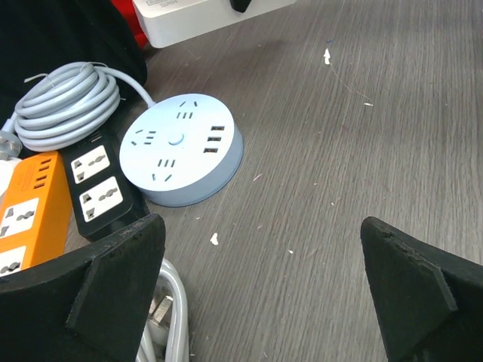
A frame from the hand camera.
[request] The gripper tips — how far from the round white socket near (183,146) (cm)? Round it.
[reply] My estimate: 16 cm.
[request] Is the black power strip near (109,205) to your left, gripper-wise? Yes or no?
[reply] yes
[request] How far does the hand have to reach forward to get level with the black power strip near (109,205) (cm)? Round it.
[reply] About 7 cm along the axis.
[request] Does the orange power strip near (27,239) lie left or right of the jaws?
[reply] From what I can see, left.
